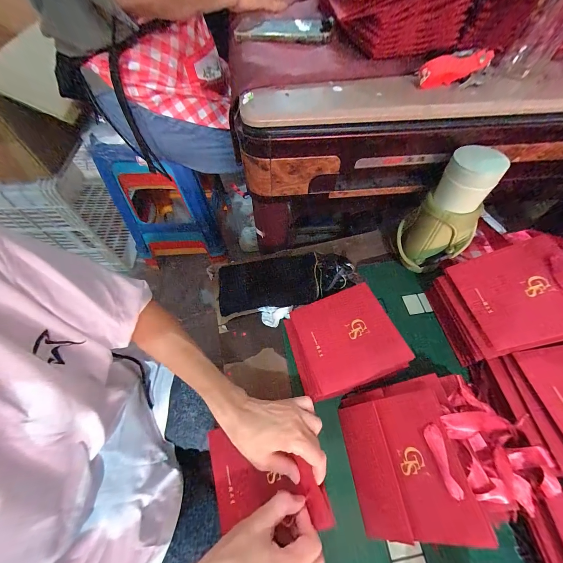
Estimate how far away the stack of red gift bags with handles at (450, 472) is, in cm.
31.4
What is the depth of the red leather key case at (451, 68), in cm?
34.2
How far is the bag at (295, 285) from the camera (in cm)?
48.6
